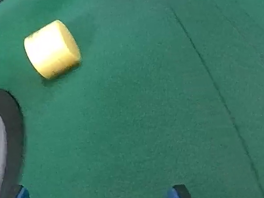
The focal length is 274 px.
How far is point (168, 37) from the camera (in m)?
0.193
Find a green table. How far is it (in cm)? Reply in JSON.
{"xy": [233, 84], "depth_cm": 14.4}
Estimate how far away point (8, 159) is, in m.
0.208
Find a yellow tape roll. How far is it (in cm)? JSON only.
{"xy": [52, 48], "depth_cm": 20.8}
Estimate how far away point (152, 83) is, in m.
0.177
